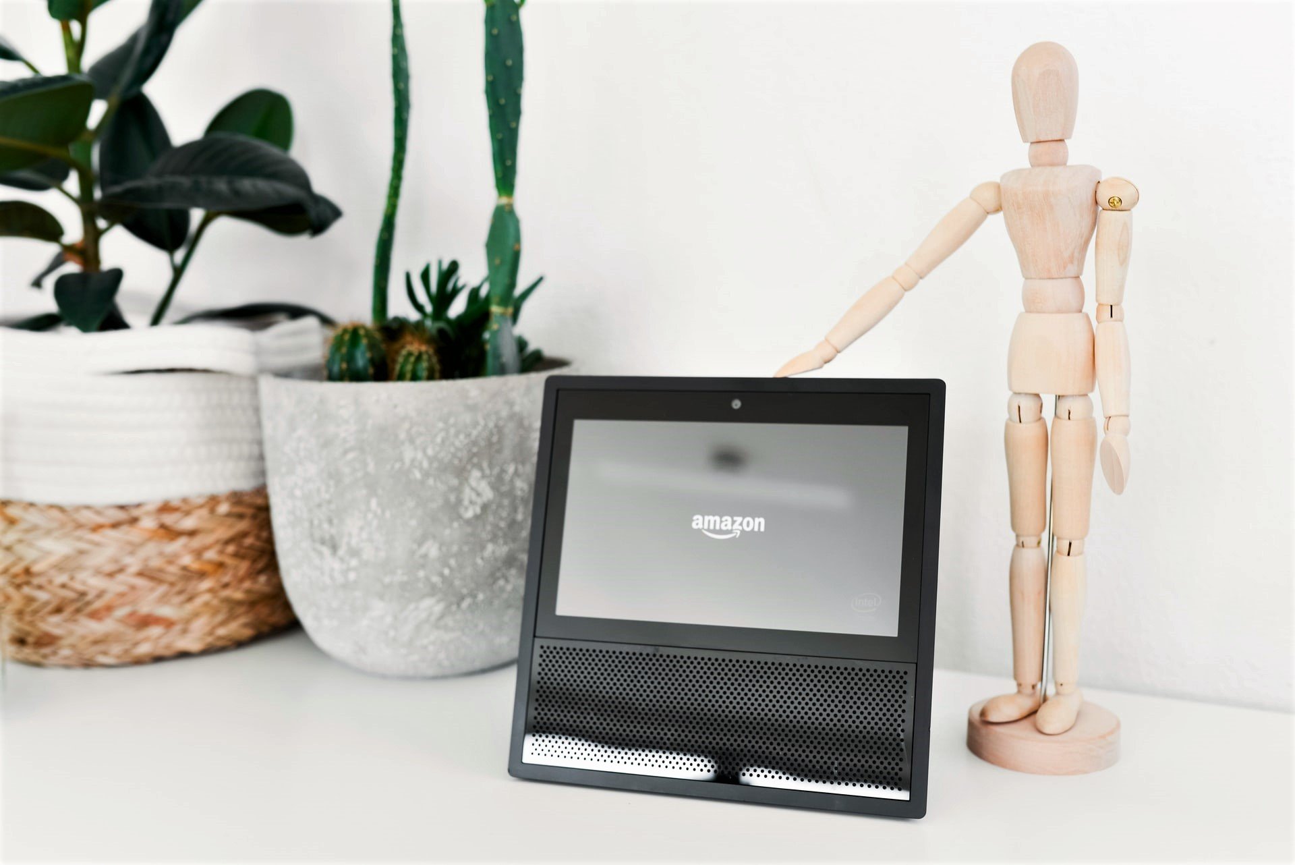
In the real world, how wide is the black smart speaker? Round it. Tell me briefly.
0.19m wide.
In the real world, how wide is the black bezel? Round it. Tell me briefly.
0.19m wide.
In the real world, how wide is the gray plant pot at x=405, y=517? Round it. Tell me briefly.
0.15m wide.
